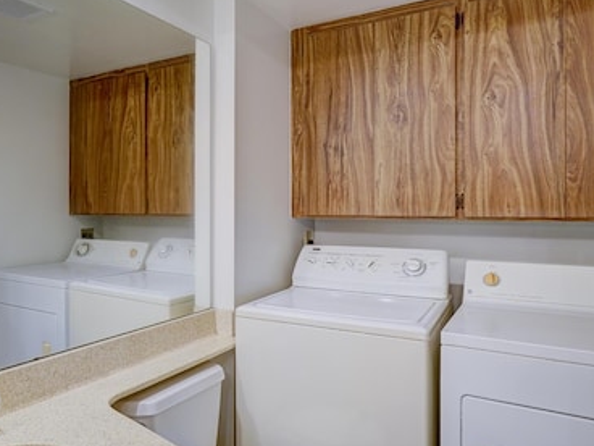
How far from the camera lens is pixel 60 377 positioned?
4.28 ft

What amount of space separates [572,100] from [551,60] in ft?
0.58

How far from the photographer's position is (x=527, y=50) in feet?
6.35

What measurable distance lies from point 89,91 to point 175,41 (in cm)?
42

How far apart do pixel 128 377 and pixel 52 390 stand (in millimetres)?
240

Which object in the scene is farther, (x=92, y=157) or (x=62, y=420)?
(x=92, y=157)

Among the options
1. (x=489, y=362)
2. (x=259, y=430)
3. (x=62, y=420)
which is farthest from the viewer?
(x=259, y=430)

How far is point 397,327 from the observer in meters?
1.62

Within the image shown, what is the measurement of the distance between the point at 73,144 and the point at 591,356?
1760mm

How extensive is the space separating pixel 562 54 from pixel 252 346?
165 cm

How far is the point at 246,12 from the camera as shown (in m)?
1.96

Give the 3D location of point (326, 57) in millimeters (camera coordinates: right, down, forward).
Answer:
(136, -822, 2274)

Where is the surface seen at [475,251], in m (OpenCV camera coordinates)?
(0.83, 0.13, 2.31)

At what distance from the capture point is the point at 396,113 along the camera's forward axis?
7.09 ft

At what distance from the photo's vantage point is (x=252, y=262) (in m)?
2.03

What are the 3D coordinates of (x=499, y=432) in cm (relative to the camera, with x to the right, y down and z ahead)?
(61, 64, 153)

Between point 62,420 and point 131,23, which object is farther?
point 131,23

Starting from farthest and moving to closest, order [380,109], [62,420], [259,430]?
[380,109] > [259,430] > [62,420]

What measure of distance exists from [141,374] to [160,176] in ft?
2.75

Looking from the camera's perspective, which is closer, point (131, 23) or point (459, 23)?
point (131, 23)

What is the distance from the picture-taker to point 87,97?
161 cm

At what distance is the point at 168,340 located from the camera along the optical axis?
5.57ft

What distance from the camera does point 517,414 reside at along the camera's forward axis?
1510 mm
